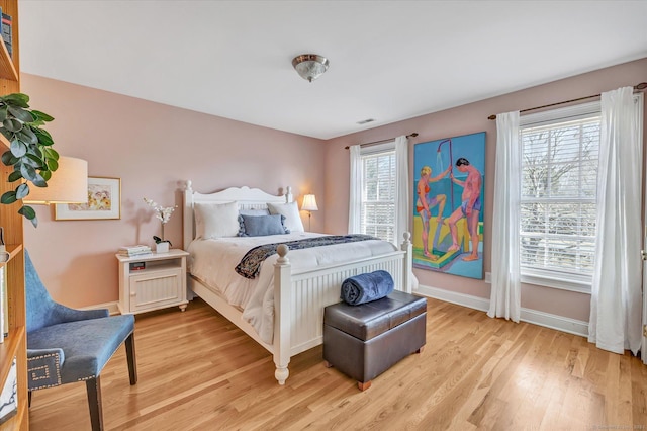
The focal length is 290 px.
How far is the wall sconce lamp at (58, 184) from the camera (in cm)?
176.3
